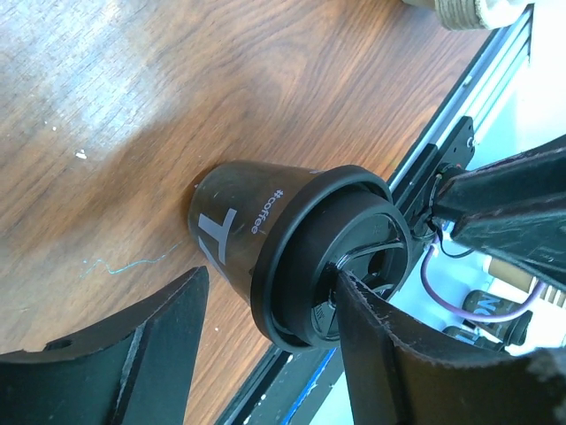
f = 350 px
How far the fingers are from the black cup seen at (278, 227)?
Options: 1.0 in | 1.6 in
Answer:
1.0 in
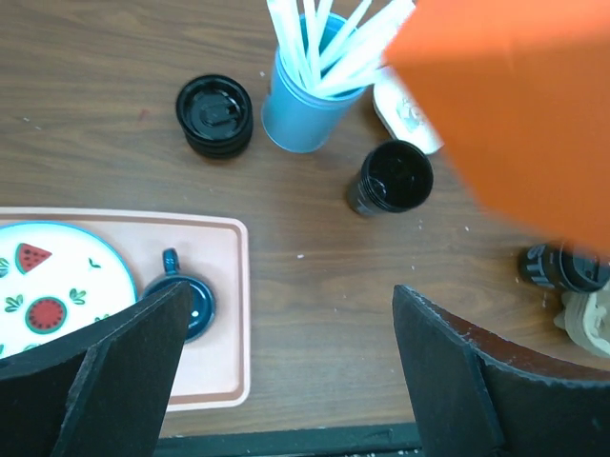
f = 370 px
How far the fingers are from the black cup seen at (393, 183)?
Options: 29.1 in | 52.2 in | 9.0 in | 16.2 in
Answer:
16.2 in
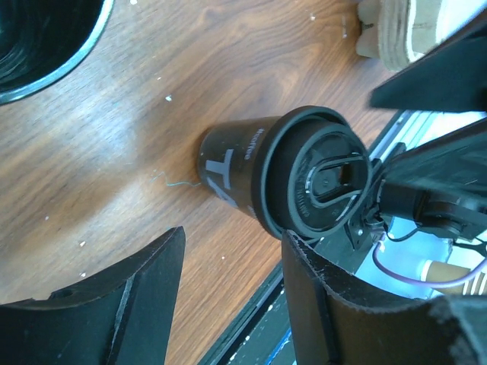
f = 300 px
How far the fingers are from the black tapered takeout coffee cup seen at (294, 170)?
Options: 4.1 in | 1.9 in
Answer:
1.9 in
